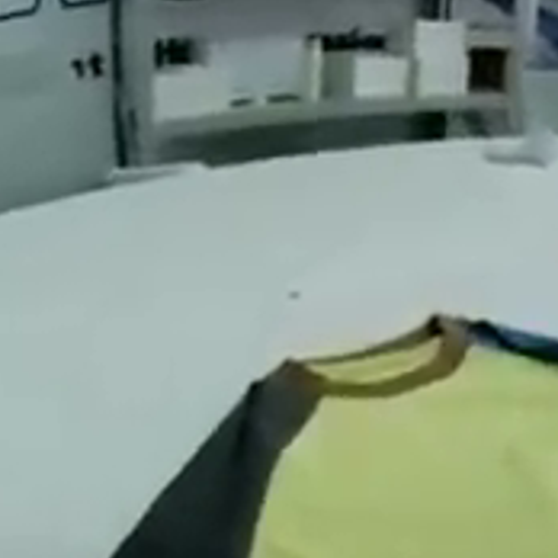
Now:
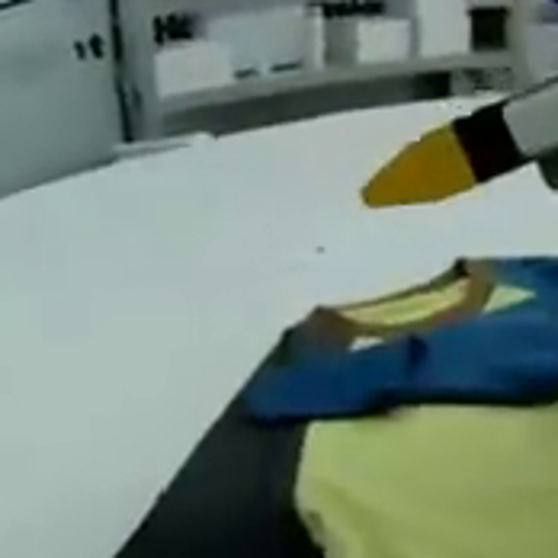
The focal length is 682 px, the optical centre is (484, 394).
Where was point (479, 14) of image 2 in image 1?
[478, 55]
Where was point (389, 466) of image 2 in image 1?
[347, 535]
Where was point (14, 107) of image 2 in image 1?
[8, 122]
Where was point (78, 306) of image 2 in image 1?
[52, 340]
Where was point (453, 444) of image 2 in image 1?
[412, 513]
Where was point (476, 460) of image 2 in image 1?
[434, 532]
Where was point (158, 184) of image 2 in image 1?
[148, 211]
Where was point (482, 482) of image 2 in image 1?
[438, 556]
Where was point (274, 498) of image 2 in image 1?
out of view
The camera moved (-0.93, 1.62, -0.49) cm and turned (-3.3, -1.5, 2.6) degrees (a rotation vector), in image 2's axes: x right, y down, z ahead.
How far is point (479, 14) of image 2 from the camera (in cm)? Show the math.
Match in image 1: (478, 55)
Lens distortion: too large to triangulate
Depth ≈ 278.5 cm
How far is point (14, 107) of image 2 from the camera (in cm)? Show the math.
Match in image 1: (8, 122)
Lens distortion: too large to triangulate
Depth ≈ 112.7 cm
